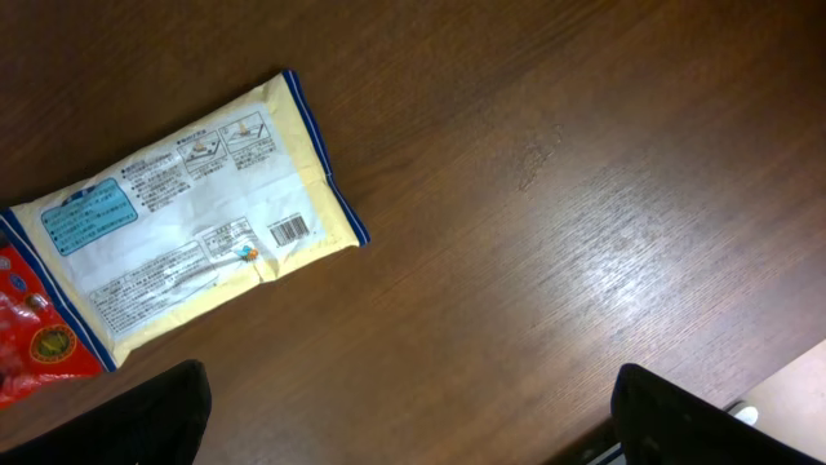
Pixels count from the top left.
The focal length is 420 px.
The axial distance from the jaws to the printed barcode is 205 millimetres.
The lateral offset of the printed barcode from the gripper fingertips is 89 millimetres left.
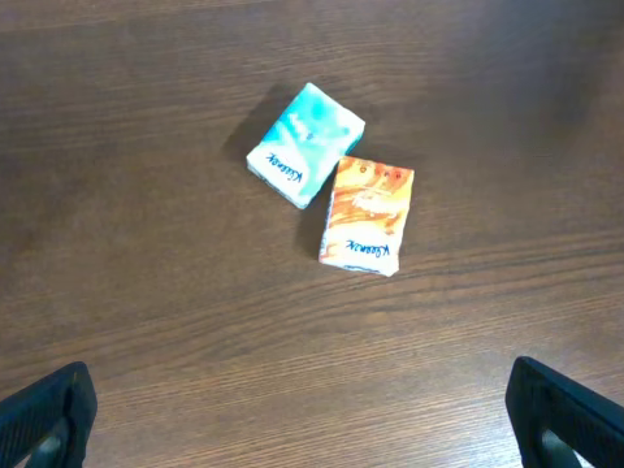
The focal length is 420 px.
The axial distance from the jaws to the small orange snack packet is 207 millimetres.
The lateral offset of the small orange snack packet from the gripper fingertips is 48 millimetres right.
